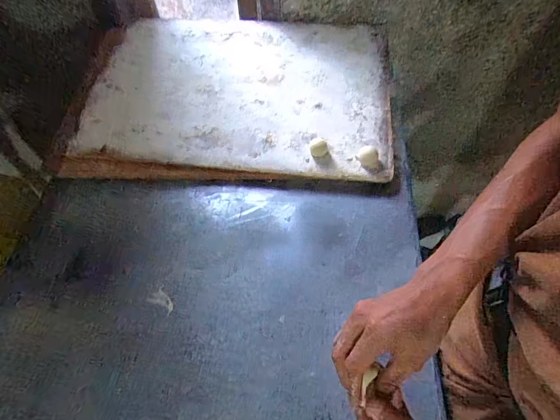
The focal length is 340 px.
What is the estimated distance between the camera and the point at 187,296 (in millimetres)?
483

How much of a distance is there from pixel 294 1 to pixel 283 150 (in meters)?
0.424

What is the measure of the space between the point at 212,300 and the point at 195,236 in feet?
0.366

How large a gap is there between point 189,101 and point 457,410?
0.653 m

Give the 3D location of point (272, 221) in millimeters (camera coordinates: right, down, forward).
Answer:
(-11, 18, 536)

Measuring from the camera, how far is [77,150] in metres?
0.630

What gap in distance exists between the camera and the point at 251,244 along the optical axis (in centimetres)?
52.0

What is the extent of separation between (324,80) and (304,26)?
0.203m

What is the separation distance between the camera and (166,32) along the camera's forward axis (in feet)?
2.603

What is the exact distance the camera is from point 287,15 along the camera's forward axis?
0.816m

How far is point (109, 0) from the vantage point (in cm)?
77.0

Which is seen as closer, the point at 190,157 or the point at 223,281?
the point at 223,281

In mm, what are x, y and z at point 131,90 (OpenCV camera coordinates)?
(-321, -258, 726)

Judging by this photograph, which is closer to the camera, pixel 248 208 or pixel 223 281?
pixel 223 281

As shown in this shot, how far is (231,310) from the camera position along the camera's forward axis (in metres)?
0.467

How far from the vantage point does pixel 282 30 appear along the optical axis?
0.773 meters

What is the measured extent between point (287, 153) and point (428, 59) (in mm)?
469

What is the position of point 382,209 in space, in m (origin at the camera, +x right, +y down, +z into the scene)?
(0.165, 0.000, 0.539)

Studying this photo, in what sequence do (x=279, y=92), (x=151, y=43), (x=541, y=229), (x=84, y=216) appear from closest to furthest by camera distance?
(x=541, y=229), (x=84, y=216), (x=279, y=92), (x=151, y=43)

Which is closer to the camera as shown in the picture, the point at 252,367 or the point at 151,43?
the point at 252,367

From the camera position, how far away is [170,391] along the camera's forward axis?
418mm

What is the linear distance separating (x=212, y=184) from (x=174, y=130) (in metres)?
0.135

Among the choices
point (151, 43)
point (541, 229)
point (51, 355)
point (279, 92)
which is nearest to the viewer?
point (541, 229)
